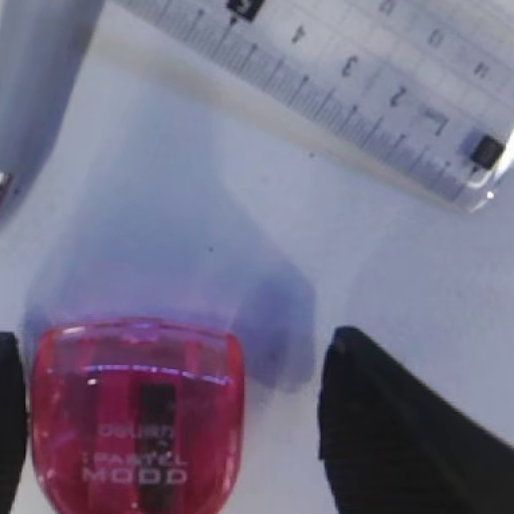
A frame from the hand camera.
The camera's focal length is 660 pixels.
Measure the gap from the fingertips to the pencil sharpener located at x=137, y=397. Close to 13 millimeters.
